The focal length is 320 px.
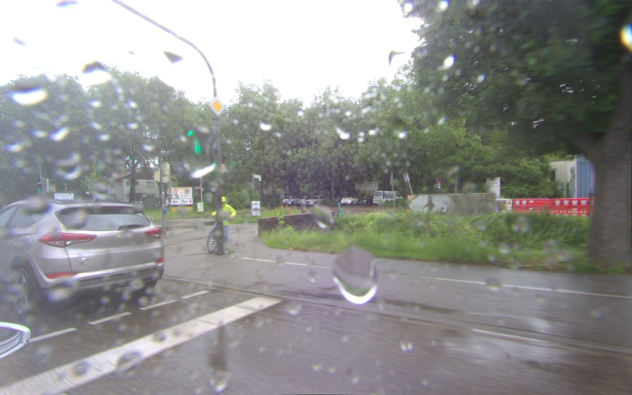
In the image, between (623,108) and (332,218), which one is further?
(332,218)

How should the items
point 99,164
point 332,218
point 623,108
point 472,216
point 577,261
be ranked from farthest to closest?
point 99,164, point 332,218, point 472,216, point 577,261, point 623,108

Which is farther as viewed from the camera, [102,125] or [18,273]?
[102,125]

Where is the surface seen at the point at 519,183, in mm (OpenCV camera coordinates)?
(17723, -1670, 28162)

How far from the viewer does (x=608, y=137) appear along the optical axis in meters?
5.91

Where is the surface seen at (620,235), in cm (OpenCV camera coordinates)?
(559, 57, 593)

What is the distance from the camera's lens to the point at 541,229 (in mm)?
12002

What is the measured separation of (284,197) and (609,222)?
54904mm

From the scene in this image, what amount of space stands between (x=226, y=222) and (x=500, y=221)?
34.5 feet

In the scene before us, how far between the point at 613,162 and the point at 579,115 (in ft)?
3.70

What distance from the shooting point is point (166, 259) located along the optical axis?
5.34m

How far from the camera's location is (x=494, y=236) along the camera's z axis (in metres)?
12.4

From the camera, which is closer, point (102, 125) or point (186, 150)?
point (102, 125)

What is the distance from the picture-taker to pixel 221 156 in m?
9.11

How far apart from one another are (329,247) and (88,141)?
36.2 m

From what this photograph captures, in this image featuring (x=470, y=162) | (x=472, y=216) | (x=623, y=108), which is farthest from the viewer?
(x=470, y=162)

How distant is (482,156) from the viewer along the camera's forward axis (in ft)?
98.3

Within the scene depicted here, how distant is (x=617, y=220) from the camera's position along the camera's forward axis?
5956mm

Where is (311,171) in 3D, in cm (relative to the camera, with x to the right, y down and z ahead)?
(-62, -410, 4362)

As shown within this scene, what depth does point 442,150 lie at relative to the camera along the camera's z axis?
1357 inches

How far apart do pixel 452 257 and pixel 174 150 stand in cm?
4293

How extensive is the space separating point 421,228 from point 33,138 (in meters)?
36.9

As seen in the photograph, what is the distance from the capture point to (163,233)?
5.32 meters
